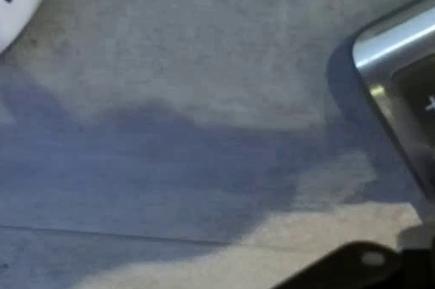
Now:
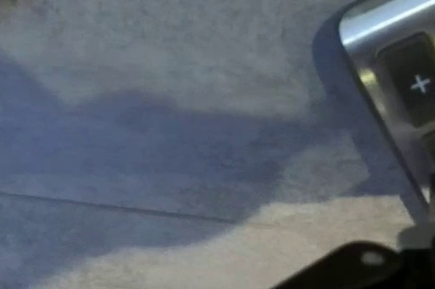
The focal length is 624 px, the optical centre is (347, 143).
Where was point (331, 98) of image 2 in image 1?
[348, 122]
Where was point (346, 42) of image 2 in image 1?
[359, 64]
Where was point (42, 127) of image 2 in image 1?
[66, 163]
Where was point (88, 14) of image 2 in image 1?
[108, 53]
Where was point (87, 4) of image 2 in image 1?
[106, 43]
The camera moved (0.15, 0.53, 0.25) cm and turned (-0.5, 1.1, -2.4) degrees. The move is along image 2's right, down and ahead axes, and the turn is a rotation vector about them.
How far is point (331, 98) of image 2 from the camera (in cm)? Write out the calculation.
Same point in image 1: (348, 122)
Lens distortion: small
Without the rotation = (348, 122) rotated by (0.5, -1.1, 2.4) degrees = (337, 116)
Shift in y = 116 - 98 = 18 px
Pixels from centre = 116 - 143 = -27 px
Depth = (focal length * move down - pixels from centre * move ahead) / shift = (624 * 0.53 - (-27) * 0.25) / 18 = (330.72 - (-6.75)) / 18 = 337.47 / 18 = 18.7 cm
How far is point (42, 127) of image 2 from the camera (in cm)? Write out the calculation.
Same point in image 1: (66, 163)
Lens distortion: small
Without the rotation = (66, 163) rotated by (0.5, -1.1, 2.4) degrees = (51, 146)
Shift in y = 146 - 127 = 19 px
Pixels from centre = 146 - 143 = 3 px
Depth = (focal length * move down - pixels from centre * move ahead) / shift = (624 * 0.53 - 3 * 0.25) / 19 = (330.72 - 0.75) / 19 = 329.97 / 19 = 17.4 cm
